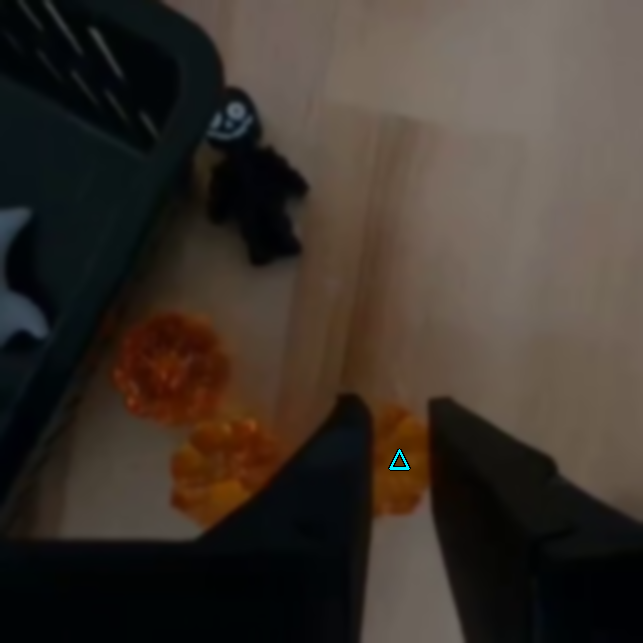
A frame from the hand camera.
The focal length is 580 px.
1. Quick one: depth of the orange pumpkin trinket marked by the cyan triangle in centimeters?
Approximately 12.0 centimetres
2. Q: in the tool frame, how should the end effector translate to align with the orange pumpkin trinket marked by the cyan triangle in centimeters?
0.2 centimetres left, then 1.1 centimetres down
